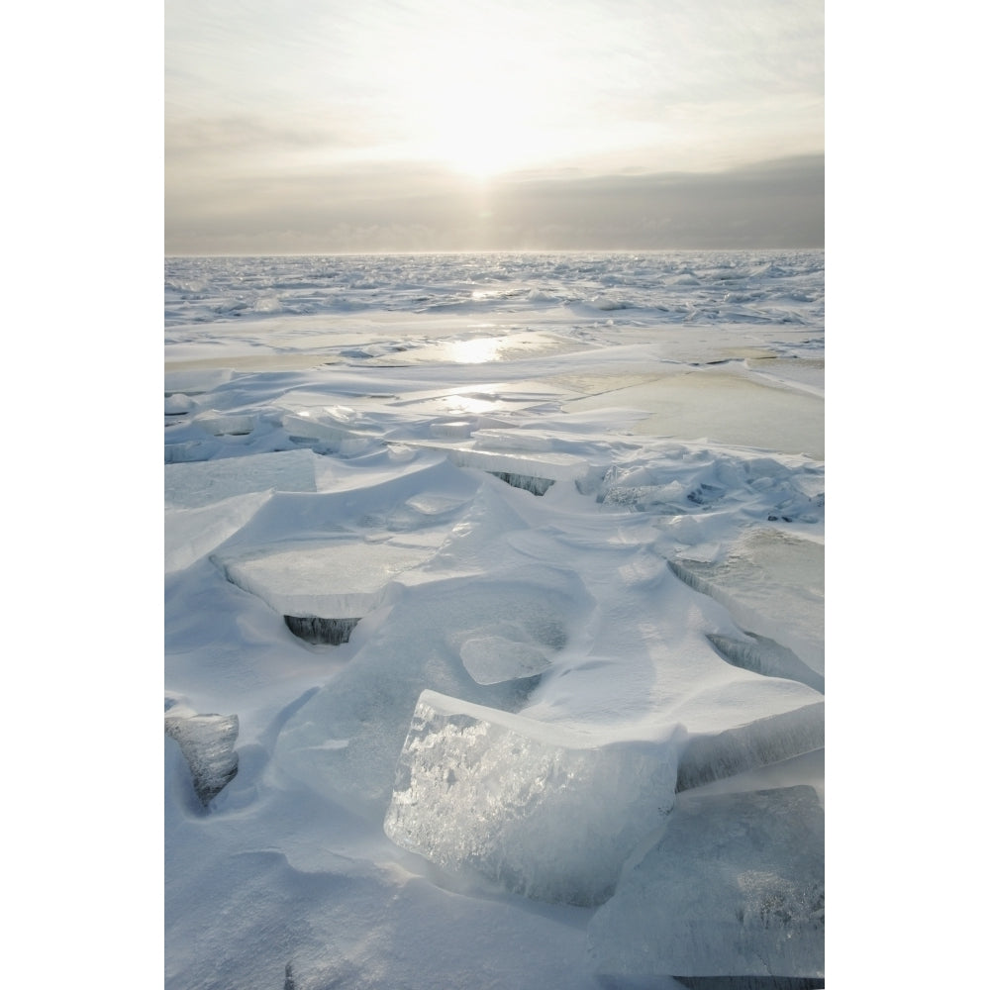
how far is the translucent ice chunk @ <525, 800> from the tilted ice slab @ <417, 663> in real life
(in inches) 26.0 in
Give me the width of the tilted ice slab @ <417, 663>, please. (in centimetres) 91.2 cm
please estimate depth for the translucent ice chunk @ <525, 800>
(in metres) 2.110 m
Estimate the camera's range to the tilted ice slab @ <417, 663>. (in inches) 105.2 in
